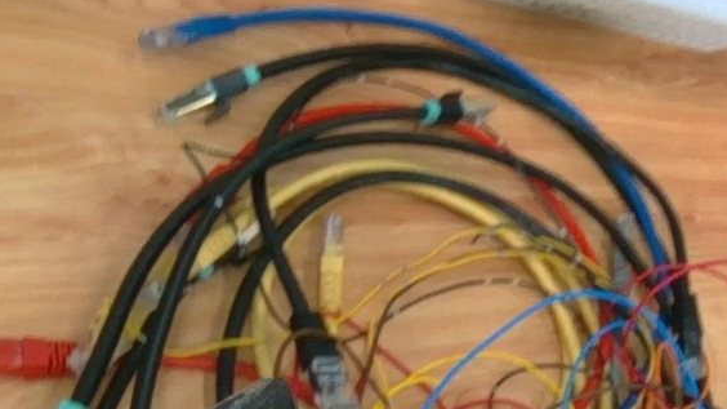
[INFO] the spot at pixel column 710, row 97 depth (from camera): 50.8 cm
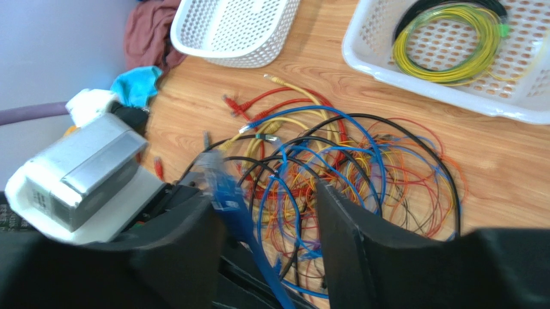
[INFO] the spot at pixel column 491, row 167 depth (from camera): 36.4 cm
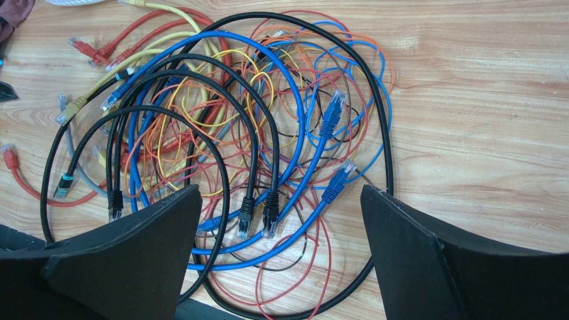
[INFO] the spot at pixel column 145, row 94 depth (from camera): 33.9 cm
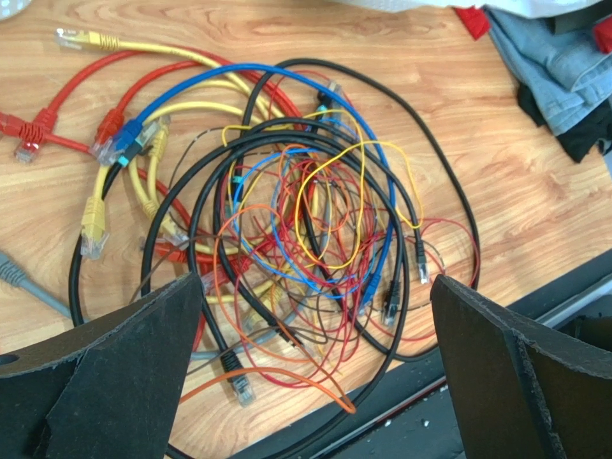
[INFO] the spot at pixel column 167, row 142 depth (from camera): 34.7 cm
